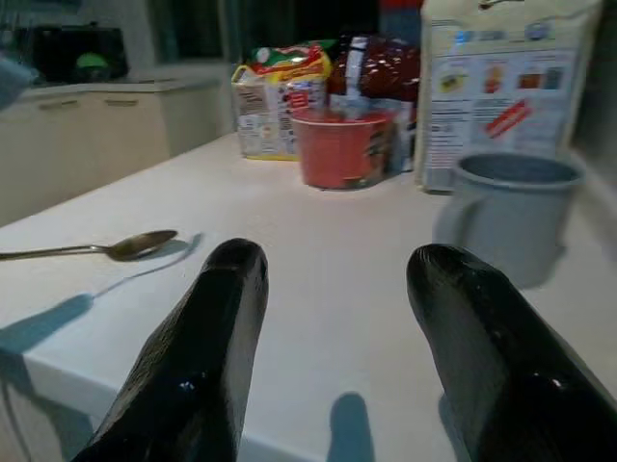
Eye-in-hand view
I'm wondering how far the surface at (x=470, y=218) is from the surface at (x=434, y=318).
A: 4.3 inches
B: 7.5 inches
B
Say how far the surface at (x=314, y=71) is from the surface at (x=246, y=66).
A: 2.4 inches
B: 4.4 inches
B
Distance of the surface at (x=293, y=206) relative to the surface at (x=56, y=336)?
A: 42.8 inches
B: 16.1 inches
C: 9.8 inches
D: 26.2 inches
C
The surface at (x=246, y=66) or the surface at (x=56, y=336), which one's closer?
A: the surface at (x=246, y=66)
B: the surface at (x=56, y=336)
B
